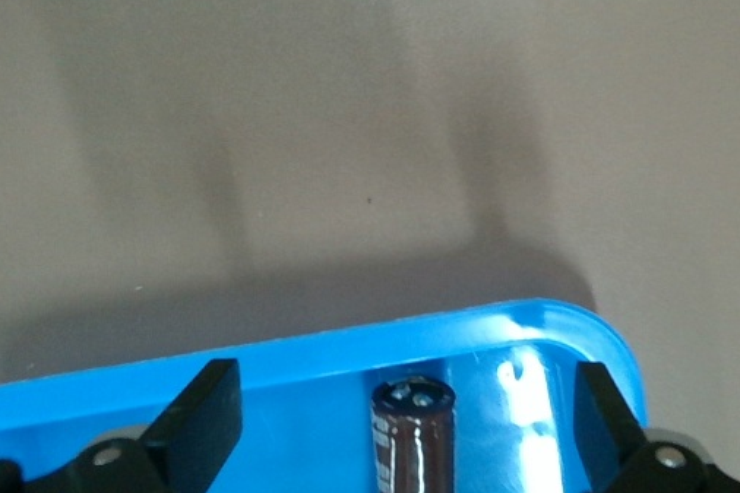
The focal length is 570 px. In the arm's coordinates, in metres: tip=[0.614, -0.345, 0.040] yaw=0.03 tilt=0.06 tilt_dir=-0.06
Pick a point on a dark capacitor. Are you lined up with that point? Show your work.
Dark capacitor: at (413, 449)
Where the gripper would land: (408, 369)
Error right in the image: about 0.001 m
Error up in the image: about -0.029 m
Image right, in the arm's axes = (cos(yaw), sin(yaw)) = (cos(0.03), sin(0.03)) = (1.000, 0.030)
Image up, in the arm's axes = (-sin(yaw), cos(yaw)) = (-0.030, 1.000)
Move = error right * image right + error up * image up = 0.001 * (1.000, 0.030) + (-0.029) * (-0.030, 1.000) = (0.002, -0.029) m
Goal = tip + move = (0.614, -0.345) + (0.002, -0.029) = (0.616, -0.374) m
Length of the move = sqrt(0.002^2 + (-0.029)^2) = 0.029 m
Lined up (within 0.02 m)? 0.029 >= 0.02, so no
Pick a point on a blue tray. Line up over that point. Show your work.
Blue tray: at (263, 356)
Where the gripper would land: (408, 369)
Error right in the image: about -0.045 m
Error up in the image: about 0.005 m
Image right, in the arm's axes = (cos(yaw), sin(yaw)) = (cos(0.03), sin(0.03)) = (1.000, 0.030)
Image up, in the arm's axes = (-sin(yaw), cos(yaw)) = (-0.030, 1.000)
Move = error right * image right + error up * image up = -0.045 * (1.000, 0.030) + 0.005 * (-0.030, 1.000) = (-0.045, 0.004) m
Goal = tip + move = (0.614, -0.345) + (-0.045, 0.004) = (0.569, -0.341) m
Length of the move = sqrt((-0.045)^2 + 0.004^2) = 0.045 m
Lined up to begin with (within 0.02 m)? 0.045 >= 0.02, so no
